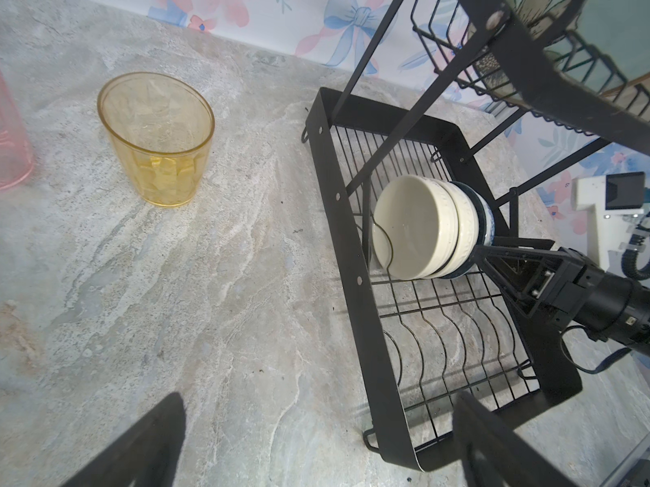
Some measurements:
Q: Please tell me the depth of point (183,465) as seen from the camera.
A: roughly 8.1 inches
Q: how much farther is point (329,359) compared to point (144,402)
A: roughly 3.0 inches
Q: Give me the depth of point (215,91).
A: roughly 14.9 inches
